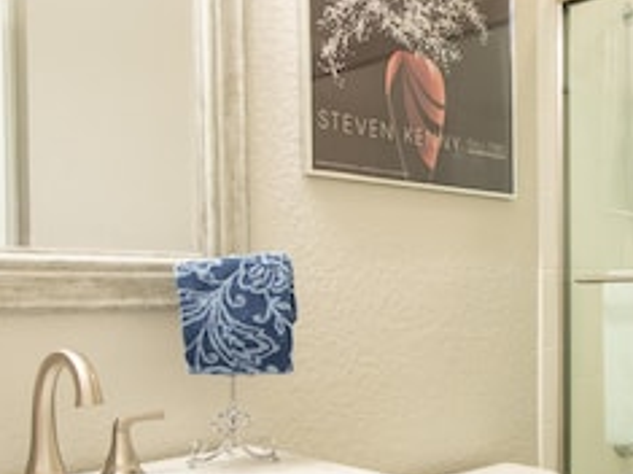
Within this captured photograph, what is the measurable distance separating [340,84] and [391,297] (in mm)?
432

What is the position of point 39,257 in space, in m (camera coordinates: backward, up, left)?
(-1.23, -0.03, 0.37)

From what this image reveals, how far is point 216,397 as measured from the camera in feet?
4.55

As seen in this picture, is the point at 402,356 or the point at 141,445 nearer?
the point at 141,445

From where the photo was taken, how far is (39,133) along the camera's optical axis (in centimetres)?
128

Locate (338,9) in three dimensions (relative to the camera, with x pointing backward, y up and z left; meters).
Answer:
(-1.56, 0.43, -0.06)

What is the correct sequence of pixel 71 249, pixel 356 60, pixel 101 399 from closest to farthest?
pixel 101 399, pixel 71 249, pixel 356 60

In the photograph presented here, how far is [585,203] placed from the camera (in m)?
1.97

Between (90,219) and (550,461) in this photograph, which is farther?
(550,461)

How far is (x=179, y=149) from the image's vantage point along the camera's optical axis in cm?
138

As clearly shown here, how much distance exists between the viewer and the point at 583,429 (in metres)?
1.93

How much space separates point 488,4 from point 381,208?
60cm

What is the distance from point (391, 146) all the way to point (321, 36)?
250 mm

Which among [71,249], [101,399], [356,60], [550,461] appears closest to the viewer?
[101,399]

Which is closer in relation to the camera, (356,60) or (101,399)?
(101,399)

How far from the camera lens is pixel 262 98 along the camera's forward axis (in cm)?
147

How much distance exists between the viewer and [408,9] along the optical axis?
1678 mm

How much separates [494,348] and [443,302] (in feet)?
0.70

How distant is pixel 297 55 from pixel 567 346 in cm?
102

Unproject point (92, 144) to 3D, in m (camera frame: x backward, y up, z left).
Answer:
(-1.32, 0.13, 0.32)

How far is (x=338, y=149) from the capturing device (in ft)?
5.05

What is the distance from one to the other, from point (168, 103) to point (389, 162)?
17.8 inches

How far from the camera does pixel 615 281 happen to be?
1885 millimetres
